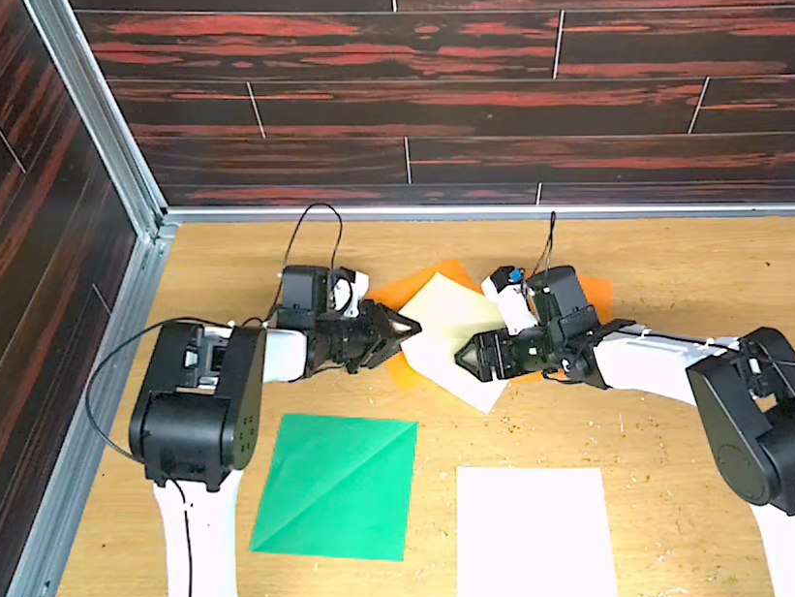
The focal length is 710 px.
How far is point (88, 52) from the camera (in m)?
1.016
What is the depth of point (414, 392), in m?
1.012
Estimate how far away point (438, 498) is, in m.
0.912
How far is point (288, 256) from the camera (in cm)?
89.7
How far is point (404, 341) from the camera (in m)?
1.017
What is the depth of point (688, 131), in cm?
112.9
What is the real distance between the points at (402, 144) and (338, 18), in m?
0.241
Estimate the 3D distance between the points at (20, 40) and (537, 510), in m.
0.899
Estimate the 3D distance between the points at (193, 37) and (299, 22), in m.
0.156
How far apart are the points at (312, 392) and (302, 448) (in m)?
0.089
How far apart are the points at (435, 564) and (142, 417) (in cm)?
42.3
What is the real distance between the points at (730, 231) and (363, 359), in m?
0.671
